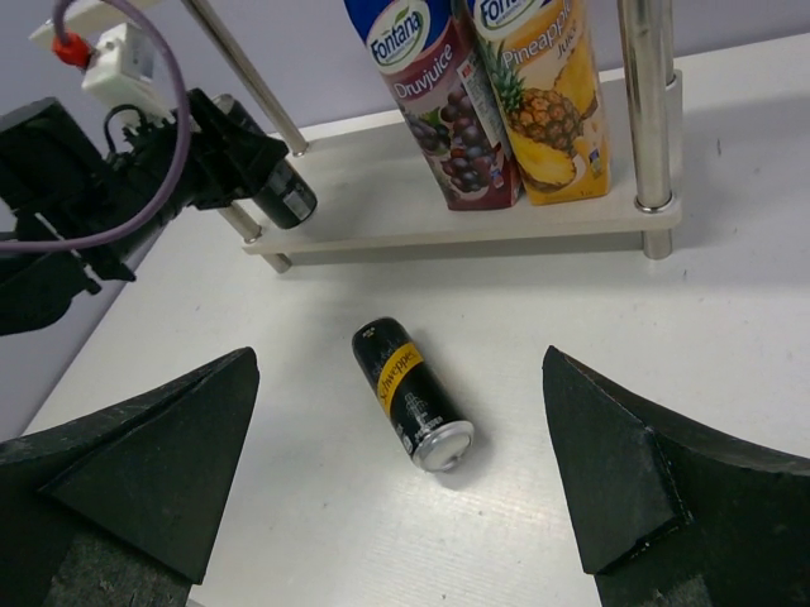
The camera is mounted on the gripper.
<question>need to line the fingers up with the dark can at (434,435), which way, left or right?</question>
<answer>right</answer>
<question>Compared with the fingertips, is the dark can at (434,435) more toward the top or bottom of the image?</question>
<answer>bottom</answer>
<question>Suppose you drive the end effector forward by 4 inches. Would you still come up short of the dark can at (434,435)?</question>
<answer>no</answer>
